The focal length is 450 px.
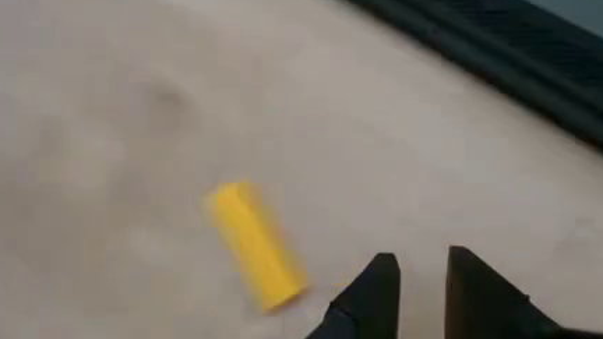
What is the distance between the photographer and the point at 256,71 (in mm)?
294

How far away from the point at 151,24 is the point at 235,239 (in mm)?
160

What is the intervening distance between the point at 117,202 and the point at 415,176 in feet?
0.596

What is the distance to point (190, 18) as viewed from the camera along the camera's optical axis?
31.4 cm

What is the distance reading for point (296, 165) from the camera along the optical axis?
0.890 feet

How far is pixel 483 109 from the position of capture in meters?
0.255

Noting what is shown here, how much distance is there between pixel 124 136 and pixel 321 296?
0.162 meters

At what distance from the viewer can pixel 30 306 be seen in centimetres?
28.6

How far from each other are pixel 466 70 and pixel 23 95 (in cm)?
29.2

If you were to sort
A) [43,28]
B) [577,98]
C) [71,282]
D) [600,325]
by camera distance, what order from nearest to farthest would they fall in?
[600,325] → [577,98] → [71,282] → [43,28]

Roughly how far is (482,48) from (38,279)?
0.301 m

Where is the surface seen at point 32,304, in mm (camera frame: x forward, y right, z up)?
(286, -160, -82)

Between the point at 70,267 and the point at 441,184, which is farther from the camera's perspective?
the point at 70,267

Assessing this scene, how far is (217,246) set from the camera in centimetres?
26.9

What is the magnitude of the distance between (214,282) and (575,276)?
199mm

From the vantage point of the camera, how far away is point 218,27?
30.8 centimetres

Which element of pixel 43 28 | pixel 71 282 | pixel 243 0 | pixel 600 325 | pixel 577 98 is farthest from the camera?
pixel 43 28

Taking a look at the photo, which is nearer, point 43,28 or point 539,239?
point 539,239

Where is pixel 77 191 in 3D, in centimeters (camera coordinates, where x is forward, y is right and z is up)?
(29.9, -13.9, -1.4)

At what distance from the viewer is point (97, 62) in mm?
321

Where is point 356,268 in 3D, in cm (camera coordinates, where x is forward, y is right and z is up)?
(24.8, 3.1, -5.5)

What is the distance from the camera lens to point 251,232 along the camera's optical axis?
0.875ft
